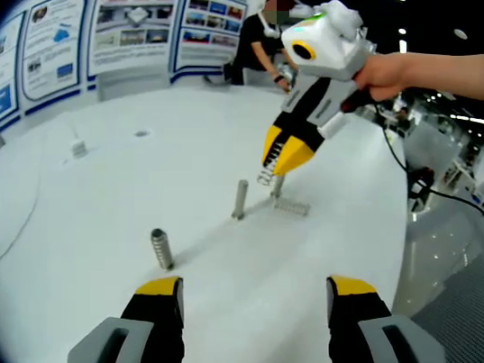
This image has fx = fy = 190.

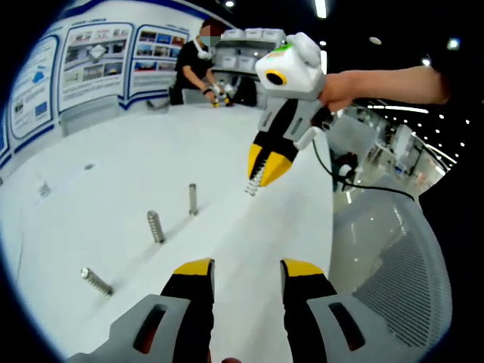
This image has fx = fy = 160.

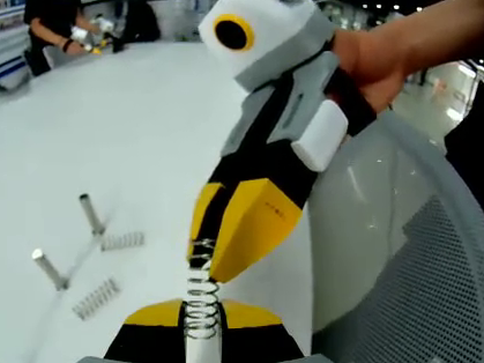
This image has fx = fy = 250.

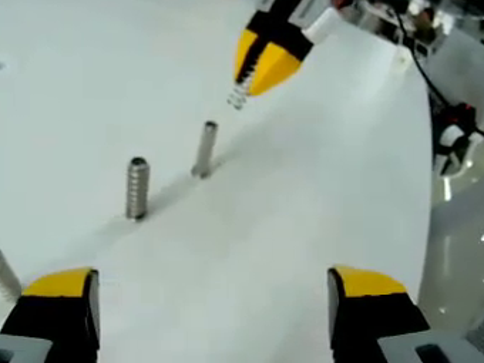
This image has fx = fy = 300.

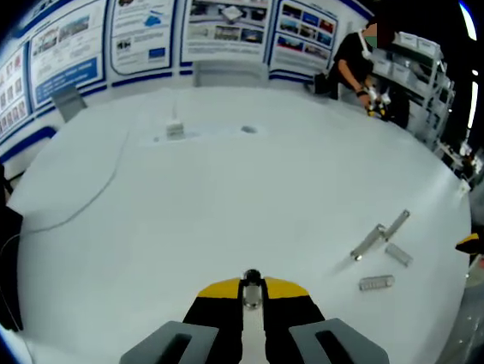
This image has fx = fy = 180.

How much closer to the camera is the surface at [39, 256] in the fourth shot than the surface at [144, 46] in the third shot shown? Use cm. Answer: 111.2 cm
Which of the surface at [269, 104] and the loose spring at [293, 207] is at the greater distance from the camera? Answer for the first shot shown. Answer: the surface at [269, 104]
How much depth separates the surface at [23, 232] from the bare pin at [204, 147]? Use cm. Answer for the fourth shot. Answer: about 7.7 cm
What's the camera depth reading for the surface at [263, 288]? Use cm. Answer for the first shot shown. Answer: about 17.6 cm
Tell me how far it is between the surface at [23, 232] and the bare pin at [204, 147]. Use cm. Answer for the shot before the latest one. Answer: about 16.7 cm
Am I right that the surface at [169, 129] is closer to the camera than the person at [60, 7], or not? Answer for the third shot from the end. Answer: yes
